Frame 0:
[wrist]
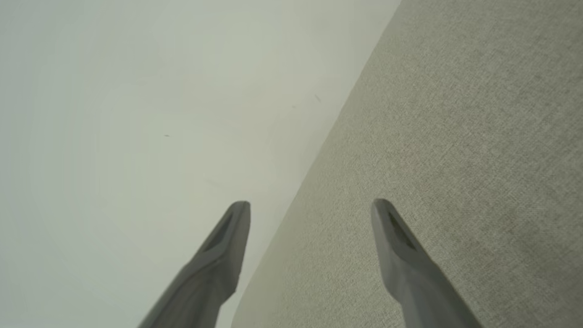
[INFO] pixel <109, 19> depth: 557 millimeters
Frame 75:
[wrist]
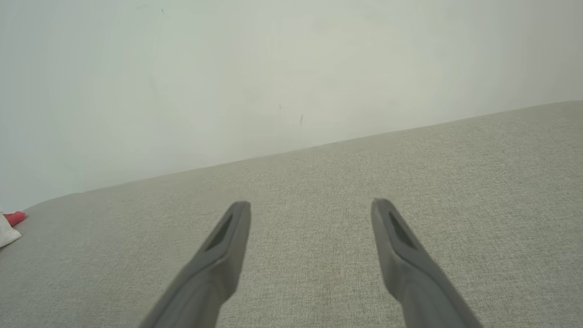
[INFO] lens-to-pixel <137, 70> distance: 655 millimeters
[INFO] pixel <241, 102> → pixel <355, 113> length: 230 millimeters
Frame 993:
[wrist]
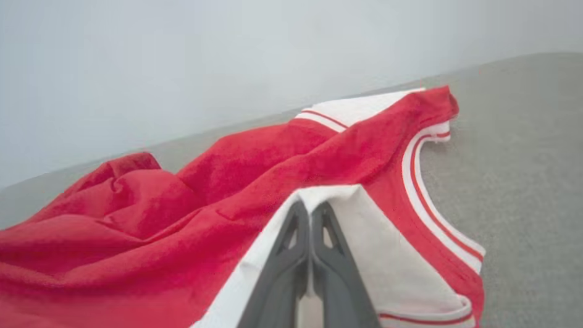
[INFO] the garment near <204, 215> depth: 238 millimeters
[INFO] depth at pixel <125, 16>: 584 millimeters
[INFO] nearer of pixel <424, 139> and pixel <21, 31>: Pixel <424, 139>
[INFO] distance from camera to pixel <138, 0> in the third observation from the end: 542 millimeters
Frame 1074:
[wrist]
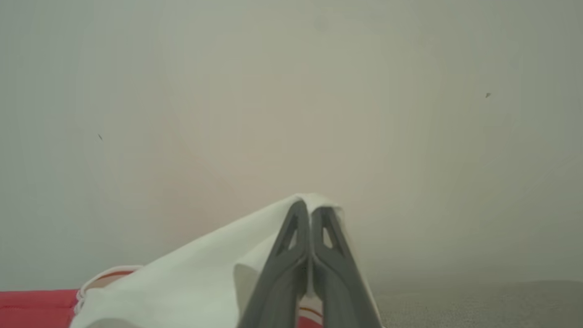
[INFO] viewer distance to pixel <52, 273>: 641 millimeters
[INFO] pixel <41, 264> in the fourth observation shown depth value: 641 millimeters
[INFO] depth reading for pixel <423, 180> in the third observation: 233 millimeters
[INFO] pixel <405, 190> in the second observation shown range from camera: 286 millimeters
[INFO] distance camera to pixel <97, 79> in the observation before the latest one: 648 millimeters
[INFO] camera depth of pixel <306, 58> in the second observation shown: 589 millimeters
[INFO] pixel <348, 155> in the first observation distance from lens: 334 millimeters
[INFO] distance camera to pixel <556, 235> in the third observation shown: 164 millimeters
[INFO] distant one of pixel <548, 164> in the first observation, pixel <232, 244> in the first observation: Pixel <548, 164> in the first observation
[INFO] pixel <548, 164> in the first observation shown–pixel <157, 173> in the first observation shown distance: 715 millimeters
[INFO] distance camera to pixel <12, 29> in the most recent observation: 532 millimeters
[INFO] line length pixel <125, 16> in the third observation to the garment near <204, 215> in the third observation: 506 millimeters
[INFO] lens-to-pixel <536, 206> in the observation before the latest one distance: 184 millimeters
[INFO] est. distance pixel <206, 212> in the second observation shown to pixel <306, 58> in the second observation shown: 362 millimeters
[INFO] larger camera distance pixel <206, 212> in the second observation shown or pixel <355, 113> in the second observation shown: Pixel <355, 113> in the second observation shown
